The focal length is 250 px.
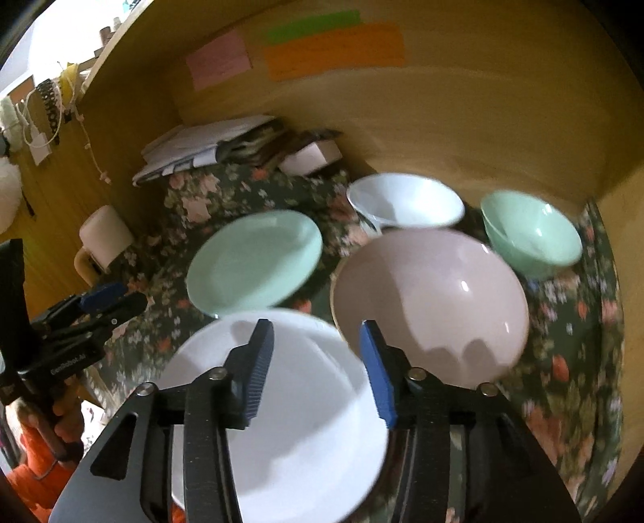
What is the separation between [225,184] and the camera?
320mm

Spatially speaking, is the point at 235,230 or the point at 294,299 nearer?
the point at 294,299

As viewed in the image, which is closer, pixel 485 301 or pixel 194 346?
pixel 485 301

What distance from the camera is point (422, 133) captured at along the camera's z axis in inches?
11.16

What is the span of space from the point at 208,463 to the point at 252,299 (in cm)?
23.5

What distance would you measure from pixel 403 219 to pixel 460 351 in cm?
19.8

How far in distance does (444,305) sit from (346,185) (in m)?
0.203

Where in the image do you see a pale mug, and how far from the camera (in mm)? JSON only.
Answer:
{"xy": [103, 240], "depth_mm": 283}

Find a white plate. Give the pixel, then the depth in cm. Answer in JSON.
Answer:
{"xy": [306, 401], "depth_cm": 17.8}

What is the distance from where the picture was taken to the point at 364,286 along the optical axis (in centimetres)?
20.9

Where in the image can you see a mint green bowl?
[531,232]

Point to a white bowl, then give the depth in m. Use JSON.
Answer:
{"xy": [402, 202], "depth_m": 0.327}

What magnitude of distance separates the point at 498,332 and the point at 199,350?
258 mm

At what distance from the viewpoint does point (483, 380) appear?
0.383 ft

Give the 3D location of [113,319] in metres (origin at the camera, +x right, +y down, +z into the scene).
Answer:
(-0.155, 0.040, 0.140)

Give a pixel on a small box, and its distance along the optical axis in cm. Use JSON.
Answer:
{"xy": [309, 156], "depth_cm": 31.0}

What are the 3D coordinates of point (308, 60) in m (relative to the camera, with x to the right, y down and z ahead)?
(-0.011, -0.291, 0.262)

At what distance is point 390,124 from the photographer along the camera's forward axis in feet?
0.967

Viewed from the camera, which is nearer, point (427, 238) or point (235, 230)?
point (427, 238)

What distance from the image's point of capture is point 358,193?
0.309 metres

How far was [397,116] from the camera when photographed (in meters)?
0.281

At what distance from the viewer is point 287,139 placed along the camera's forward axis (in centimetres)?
35.5

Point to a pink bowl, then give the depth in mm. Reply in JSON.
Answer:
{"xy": [430, 301], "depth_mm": 214}
